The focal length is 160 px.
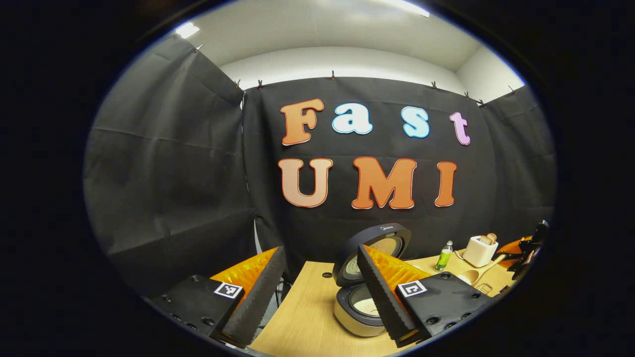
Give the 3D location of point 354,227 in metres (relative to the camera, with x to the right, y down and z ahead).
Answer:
(0.215, 0.315, 0.877)

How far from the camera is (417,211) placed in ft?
2.624

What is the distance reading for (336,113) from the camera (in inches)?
34.97

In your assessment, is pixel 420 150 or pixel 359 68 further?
pixel 359 68

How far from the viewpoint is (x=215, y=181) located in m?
0.687

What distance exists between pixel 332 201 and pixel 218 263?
0.745 m

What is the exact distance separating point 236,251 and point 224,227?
0.198m

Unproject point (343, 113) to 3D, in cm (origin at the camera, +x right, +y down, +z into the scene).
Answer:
(15.7, -46.3, 88.2)

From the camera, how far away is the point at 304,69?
3.068ft

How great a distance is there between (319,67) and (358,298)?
4.908 feet

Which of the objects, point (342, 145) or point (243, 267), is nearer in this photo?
point (243, 267)

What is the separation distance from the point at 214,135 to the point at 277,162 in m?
0.441

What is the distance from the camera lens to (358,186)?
0.861m

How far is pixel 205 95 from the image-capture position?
21.60 inches

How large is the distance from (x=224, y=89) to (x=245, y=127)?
356 mm

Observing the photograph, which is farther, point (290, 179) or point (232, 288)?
point (290, 179)

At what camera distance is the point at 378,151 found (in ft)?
2.776

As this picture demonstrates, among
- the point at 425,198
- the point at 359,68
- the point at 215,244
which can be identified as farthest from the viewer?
the point at 359,68

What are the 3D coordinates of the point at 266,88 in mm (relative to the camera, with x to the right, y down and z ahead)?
(-388, -798, 967)

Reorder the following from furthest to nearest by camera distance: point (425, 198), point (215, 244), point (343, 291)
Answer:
point (425, 198) → point (215, 244) → point (343, 291)

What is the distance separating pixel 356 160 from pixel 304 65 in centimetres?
97.0

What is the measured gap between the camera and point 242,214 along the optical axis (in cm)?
85.6

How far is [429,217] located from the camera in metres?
0.782
